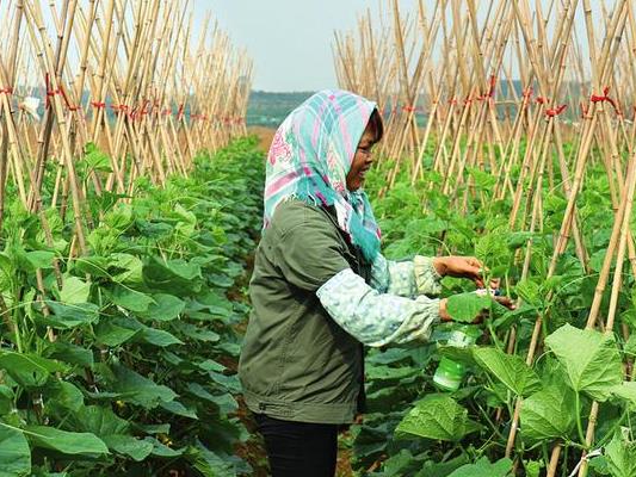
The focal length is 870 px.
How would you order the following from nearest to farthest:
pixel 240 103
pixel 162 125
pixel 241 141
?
pixel 162 125, pixel 241 141, pixel 240 103

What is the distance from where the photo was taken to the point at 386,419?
3469 millimetres

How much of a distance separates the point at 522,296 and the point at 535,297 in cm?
3

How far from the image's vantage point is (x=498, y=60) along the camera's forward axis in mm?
5081

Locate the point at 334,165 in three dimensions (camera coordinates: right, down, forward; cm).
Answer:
(4, -19, 220)

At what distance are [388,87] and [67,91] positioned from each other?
6.62m

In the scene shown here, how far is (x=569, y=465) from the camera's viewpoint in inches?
83.0

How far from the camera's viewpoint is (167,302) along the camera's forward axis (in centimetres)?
246

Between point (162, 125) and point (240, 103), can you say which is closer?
point (162, 125)

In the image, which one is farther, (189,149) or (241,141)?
(241,141)

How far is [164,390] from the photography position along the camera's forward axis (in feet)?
7.70

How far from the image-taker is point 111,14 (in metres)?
3.48

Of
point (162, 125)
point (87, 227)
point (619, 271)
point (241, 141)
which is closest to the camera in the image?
point (619, 271)

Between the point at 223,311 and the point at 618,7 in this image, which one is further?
the point at 223,311

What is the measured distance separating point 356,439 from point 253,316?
1.17 metres

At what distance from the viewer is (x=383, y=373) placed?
10.5 feet

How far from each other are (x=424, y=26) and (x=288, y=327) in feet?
12.4

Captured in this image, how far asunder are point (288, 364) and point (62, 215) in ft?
3.72

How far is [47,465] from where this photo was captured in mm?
1788

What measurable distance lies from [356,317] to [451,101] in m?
3.57

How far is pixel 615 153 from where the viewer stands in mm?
2121

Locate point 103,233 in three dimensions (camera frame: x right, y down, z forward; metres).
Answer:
(-0.65, -0.02, 2.63)

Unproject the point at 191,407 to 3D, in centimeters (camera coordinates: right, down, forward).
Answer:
(-46, 61, 313)
